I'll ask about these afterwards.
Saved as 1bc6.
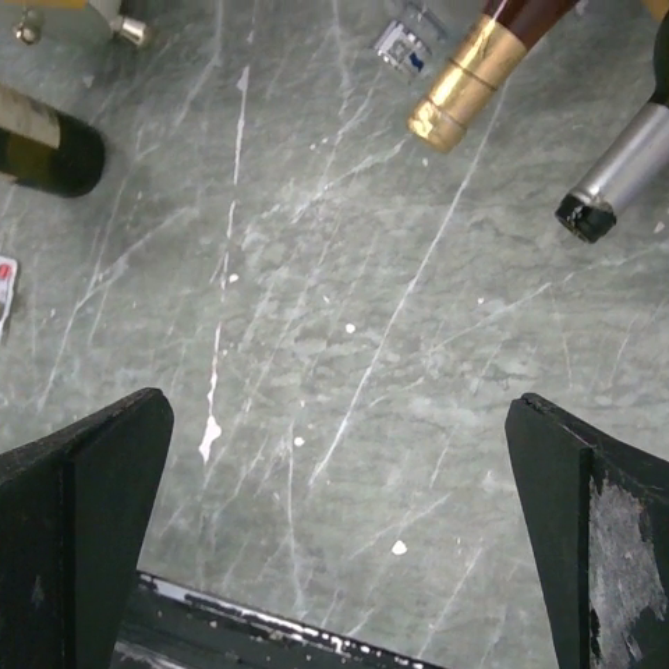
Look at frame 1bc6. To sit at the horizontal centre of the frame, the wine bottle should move left.
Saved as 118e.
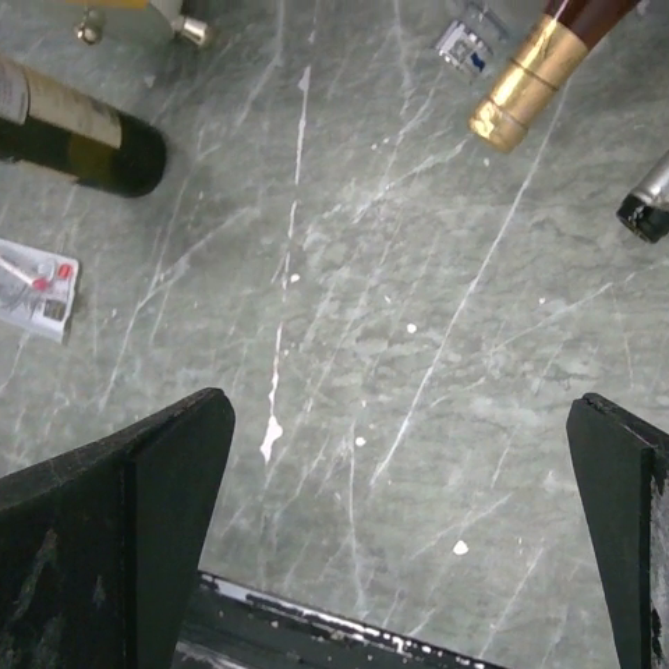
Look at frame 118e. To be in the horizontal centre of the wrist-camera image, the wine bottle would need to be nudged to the left.
